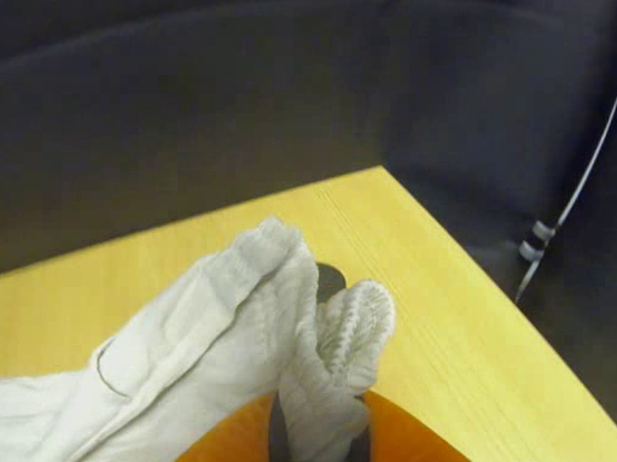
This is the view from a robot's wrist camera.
Input: Judge whether the white strap at (x=566, y=208) lies more than 0.17 m away from the camera. Reply YES or NO.
Output: YES
Input: Does the spot at pixel (x=452, y=68) appear closer to the camera than the spot at pixel (x=263, y=445) in this picture? Reply YES or NO.
Output: NO
Input: Tell me if the spot at pixel (x=396, y=363) is farther away than the spot at pixel (x=495, y=179). Reply YES or NO.
Output: NO
Input: Depth estimate for the spot at pixel (x=599, y=93), please.
Output: about 0.313 m
Input: does the spot at pixel (x=58, y=98) exceed 0.5 m in distance from the camera
Reply YES or NO.
Output: NO
Input: From this vantage point, how far off is the spot at pixel (x=556, y=370)?
Output: about 0.224 m
Input: Tell me how far it is between the spot at pixel (x=58, y=98) and the white strap at (x=566, y=208).
Output: about 0.537 m
